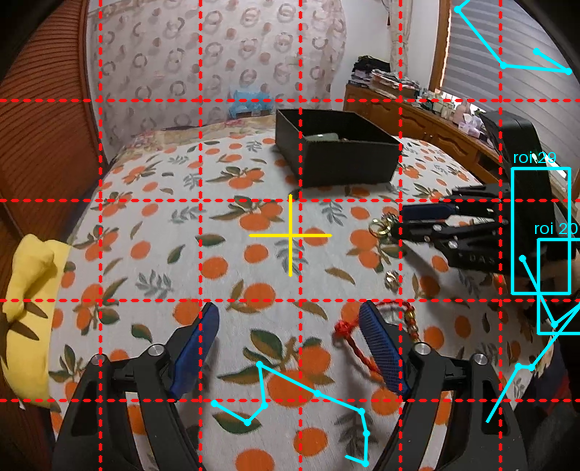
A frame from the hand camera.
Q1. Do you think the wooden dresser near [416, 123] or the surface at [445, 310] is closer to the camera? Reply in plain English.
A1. Of the two, the wooden dresser near [416, 123] and the surface at [445, 310], the one nearest the camera is the surface at [445, 310].

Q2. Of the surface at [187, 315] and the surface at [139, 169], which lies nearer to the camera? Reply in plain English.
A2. Between the surface at [139, 169] and the surface at [187, 315], the nearer to the camera turns out to be the surface at [187, 315].

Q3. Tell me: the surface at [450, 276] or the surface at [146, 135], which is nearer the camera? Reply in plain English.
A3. Between the surface at [450, 276] and the surface at [146, 135], the one that comes first in depth is the surface at [450, 276].

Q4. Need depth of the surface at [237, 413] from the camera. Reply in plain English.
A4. Measured from the camera, the surface at [237, 413] is 3.9 inches away.

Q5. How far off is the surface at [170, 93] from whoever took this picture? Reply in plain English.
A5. The distance between the lens and the surface at [170, 93] is 54.3 inches.

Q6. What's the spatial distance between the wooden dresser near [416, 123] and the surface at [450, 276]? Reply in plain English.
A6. The distance separating the wooden dresser near [416, 123] and the surface at [450, 276] is roughly 63.4 inches.

